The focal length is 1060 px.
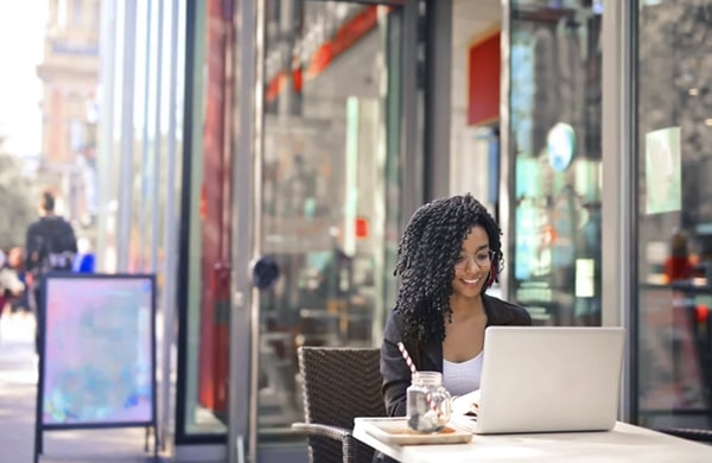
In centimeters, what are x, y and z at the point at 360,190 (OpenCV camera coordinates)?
(2, -23, 596)

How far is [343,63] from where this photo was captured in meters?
5.98

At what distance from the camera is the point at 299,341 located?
5809 millimetres

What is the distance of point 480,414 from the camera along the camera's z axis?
2488 millimetres

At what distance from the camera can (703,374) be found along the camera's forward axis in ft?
12.6

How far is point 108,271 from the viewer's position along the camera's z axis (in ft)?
23.2

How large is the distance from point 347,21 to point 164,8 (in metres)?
1.01

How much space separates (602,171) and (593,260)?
0.36 meters

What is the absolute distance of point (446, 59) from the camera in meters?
5.86

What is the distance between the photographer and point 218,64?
5695mm

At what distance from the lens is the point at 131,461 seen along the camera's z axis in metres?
5.52

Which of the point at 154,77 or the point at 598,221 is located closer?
the point at 598,221

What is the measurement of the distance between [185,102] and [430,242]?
3.08 metres

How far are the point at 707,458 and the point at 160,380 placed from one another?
12.9 ft

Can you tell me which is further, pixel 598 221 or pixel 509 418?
pixel 598 221

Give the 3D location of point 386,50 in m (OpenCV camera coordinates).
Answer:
(0.17, -1.03, 6.02)

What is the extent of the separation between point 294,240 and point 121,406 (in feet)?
4.13

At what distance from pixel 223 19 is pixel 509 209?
199 cm

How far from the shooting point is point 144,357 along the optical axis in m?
5.50

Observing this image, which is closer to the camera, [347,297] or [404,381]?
[404,381]

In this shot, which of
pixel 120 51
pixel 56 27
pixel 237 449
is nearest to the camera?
pixel 237 449

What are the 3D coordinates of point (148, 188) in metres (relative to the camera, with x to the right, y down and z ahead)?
(-1.23, -0.26, 6.29)

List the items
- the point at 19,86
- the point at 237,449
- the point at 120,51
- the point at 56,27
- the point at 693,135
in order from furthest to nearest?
the point at 56,27 > the point at 19,86 > the point at 120,51 > the point at 237,449 > the point at 693,135
